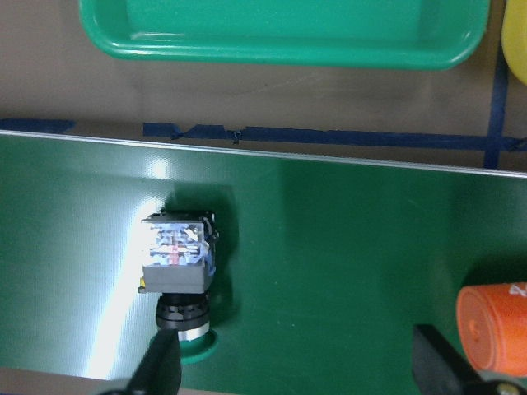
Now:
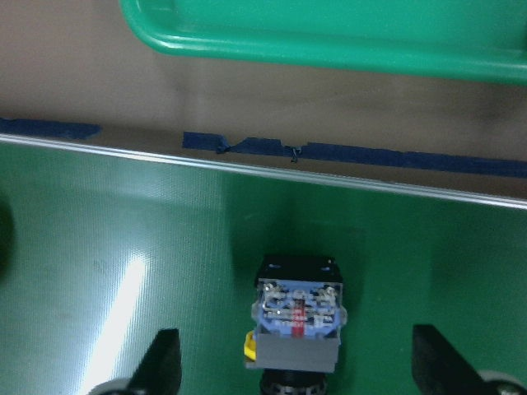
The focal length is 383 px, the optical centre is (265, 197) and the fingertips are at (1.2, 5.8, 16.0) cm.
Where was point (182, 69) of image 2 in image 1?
[138, 70]
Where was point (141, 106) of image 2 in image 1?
[107, 103]
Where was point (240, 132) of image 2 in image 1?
[189, 120]
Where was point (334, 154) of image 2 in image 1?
[268, 135]
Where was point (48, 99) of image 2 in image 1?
[30, 101]
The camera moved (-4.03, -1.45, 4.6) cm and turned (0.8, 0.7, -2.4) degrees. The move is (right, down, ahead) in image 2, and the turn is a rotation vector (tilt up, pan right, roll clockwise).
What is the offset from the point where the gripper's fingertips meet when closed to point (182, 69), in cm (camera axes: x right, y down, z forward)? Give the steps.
In image 1: (138, 70)
Lens distortion: small
Without the rotation = (138, 70) rotated by (-0.8, -0.7, 2.4) degrees = (139, 70)
Disparity in x = 139 - 182 = -43 px
Pixels from centre = 139 - 265 = -126 px
Depth = (focal length · move right - pixels from centre · move ahead) / disparity = (383 · (-4.03) - (-126) · 4.6) / (-43) = (-1543.49 - (-579.6)) / (-43) = -963.89 / (-43) = 22.4 cm
Right of the camera = (x - centre x) · depth / focal length = (182 - 265) · 22.4 / 383 = -4.9 cm
Down from the camera = (y - centre y) · depth / focal length = (69 - 197) · 22.4 / 383 = -7.5 cm
Offset = (right, down, depth) - fingertips = (-4.9, -7.5, 22.4) - (1.2, 5.8, 16.0) = (-6.1, -13.3, 6.4) cm
Would the fingertips close on that exact spot? no
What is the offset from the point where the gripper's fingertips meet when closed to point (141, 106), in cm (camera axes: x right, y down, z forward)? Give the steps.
In image 1: (107, 103)
Lens distortion: small
Without the rotation = (107, 103) rotated by (-0.8, -0.7, 2.4) degrees = (106, 102)
Disparity in x = 106 - 141 = -35 px
Pixels from centre = 106 - 265 = -159 px
Depth = (focal length · move right - pixels from centre · move ahead) / disparity = (383 · (-4.03) - (-159) · 4.6) / (-35) = (-1543.49 - (-731.4)) / (-35) = -812.09 / (-35) = 23.2 cm
Right of the camera = (x - centre x) · depth / focal length = (141 - 265) · 23.2 / 383 = -7.5 cm
Down from the camera = (y - centre y) · depth / focal length = (106 - 197) · 23.2 / 383 = -5.5 cm
Offset = (right, down, depth) - fingertips = (-7.5, -5.5, 23.2) - (1.2, 5.8, 16.0) = (-8.7, -11.3, 7.2) cm
Would the fingertips close on that exact spot? no
